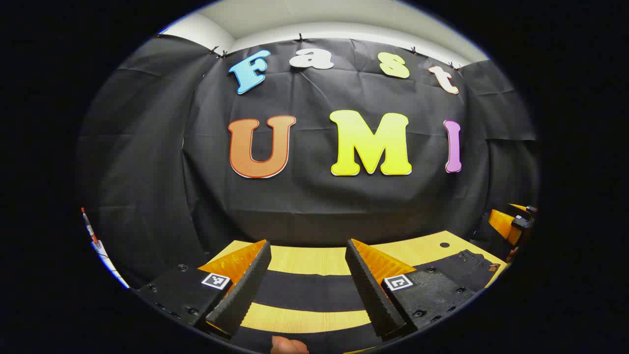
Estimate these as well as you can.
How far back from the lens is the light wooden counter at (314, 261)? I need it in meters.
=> 0.479 meters.
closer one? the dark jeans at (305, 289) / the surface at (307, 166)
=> The dark jeans at (305, 289).
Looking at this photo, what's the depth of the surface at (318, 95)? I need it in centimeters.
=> 61.5 centimeters.
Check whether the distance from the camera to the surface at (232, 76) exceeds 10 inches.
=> Yes.
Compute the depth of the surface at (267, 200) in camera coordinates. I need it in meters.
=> 0.592 meters.
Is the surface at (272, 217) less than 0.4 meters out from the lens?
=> No.
